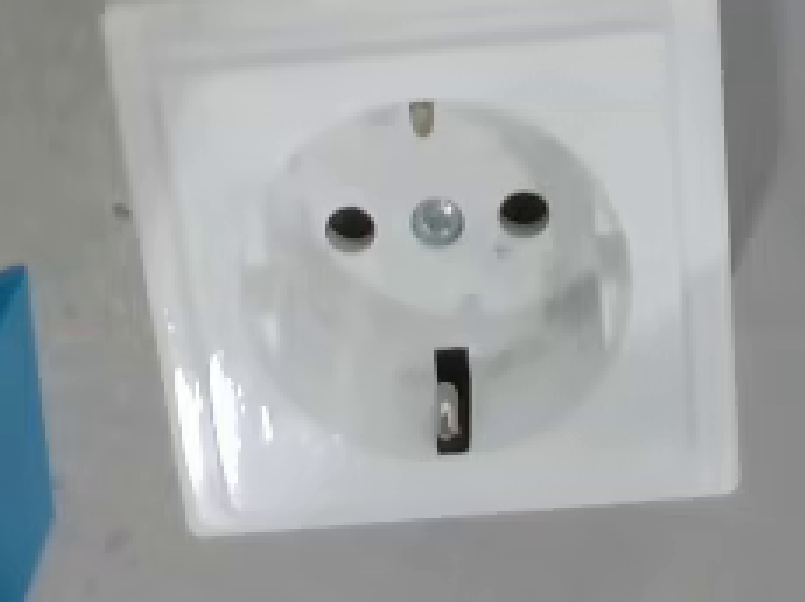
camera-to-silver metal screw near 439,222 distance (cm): 23.1
